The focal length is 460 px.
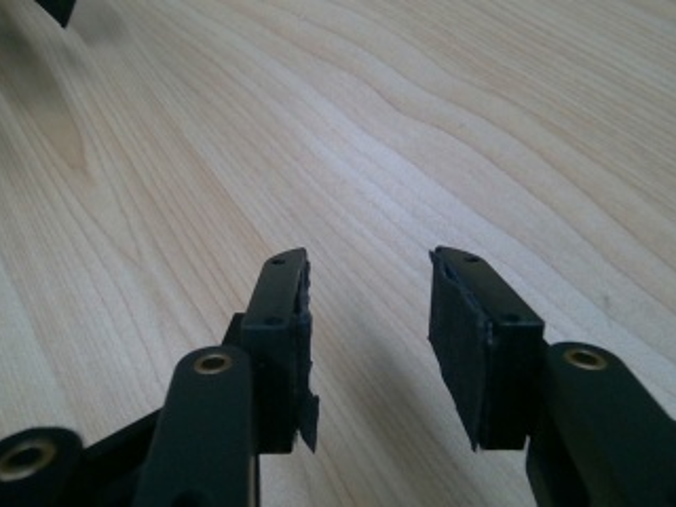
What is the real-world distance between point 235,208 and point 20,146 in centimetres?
9.8

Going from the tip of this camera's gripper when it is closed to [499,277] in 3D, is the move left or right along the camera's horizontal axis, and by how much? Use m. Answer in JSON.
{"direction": "right", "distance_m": 0.023}

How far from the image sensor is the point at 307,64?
0.19 metres

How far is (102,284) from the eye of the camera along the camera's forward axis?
0.15 m

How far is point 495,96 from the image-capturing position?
17.2 cm

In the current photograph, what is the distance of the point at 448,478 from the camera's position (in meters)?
0.12

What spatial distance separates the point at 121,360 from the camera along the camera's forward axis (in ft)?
0.44

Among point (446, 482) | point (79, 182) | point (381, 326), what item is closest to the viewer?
point (446, 482)

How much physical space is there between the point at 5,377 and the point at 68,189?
69 mm

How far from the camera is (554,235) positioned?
0.14 m

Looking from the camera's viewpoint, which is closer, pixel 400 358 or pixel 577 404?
pixel 577 404

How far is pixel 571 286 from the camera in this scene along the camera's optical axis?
0.14 m

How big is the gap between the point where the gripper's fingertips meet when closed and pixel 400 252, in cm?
3.6

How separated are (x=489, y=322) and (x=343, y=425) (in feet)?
0.21

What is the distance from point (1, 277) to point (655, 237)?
21.3cm

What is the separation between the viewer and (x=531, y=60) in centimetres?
17.9

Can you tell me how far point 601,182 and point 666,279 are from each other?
37 millimetres

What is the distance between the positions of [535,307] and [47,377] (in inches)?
5.75

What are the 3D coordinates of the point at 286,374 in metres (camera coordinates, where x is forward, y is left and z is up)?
(0.074, 0.008, -0.020)

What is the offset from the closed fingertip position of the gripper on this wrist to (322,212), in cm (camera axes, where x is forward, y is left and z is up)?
(4.2, 1.2, 2.2)

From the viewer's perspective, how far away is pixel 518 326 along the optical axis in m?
0.07

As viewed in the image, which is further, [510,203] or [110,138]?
[110,138]

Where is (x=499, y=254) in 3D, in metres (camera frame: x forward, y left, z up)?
(0.142, -0.050, 0.000)

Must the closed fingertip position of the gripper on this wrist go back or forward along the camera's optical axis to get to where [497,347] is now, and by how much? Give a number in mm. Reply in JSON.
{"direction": "back", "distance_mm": 41}

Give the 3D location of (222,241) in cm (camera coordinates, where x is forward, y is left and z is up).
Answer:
(15.2, 3.8, 0.4)

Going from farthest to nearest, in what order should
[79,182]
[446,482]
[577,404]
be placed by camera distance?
[79,182]
[446,482]
[577,404]
